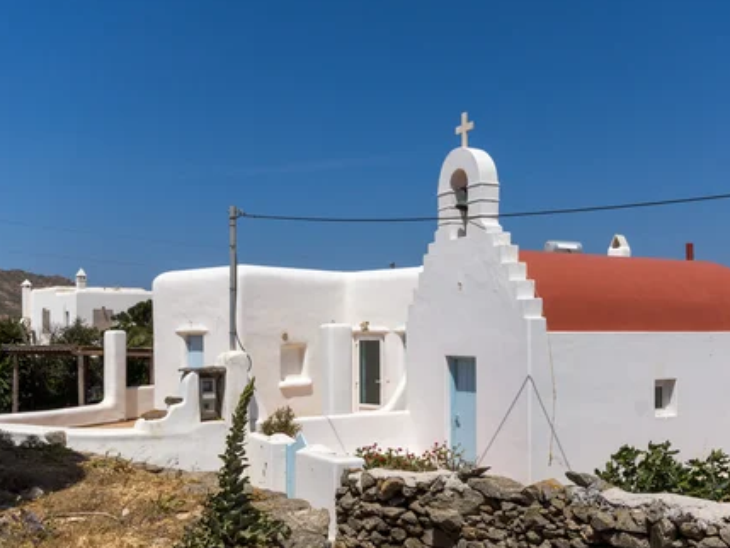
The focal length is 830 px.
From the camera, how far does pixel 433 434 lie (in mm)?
14169

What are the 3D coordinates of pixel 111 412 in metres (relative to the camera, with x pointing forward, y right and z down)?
(19.08, -5.73, 3.15)

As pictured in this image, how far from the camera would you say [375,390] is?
18.4 metres

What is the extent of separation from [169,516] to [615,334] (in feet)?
22.6

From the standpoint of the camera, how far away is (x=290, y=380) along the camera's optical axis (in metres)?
18.6

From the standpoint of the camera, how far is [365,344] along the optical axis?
18609 mm

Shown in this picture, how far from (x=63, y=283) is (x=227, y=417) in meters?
68.3

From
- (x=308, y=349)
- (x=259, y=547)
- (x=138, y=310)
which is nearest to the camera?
(x=259, y=547)

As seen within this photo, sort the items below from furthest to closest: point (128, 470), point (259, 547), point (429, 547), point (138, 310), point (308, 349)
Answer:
point (138, 310)
point (308, 349)
point (128, 470)
point (429, 547)
point (259, 547)

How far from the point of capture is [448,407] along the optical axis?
13824 millimetres

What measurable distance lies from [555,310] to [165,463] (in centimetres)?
697

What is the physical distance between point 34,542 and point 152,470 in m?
4.37

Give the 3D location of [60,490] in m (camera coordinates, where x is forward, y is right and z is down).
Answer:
(10.76, -3.87, 2.77)

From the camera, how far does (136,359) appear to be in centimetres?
2370

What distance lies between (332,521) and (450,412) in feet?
12.1

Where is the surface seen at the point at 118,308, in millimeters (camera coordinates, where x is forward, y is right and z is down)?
(34595, -10106, 1438)

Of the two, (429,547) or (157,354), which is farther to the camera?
(157,354)

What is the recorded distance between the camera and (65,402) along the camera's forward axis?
22170 mm

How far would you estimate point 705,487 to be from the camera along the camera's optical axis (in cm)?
858

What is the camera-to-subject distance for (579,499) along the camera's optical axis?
870cm

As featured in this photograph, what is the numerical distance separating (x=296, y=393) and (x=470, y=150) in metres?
7.57

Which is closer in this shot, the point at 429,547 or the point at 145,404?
the point at 429,547

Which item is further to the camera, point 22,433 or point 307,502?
point 22,433
